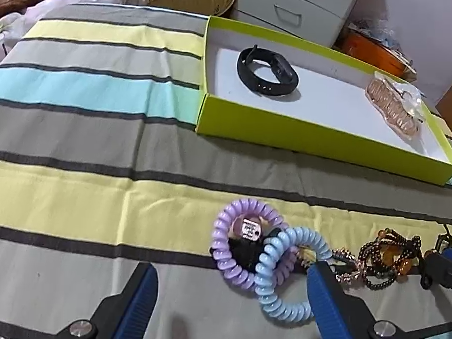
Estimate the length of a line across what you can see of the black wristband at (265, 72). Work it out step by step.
Actual span ~ 5.9 cm
Opposite edges: (237, 62), (298, 84)
Apparent span = sqrt((298 - 237)**2 + (84 - 62)**2) = 65 px
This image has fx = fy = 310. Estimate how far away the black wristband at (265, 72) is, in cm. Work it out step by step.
Depth = focal length * actual span / apparent span = 310 * 5.9 / 65 = 28.1 cm
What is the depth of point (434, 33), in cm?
106.4
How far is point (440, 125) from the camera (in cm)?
38.1
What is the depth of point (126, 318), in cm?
8.4
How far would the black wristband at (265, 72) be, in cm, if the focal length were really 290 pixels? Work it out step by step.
Depth = focal length * actual span / apparent span = 290 * 5.9 / 65 = 26.3 cm
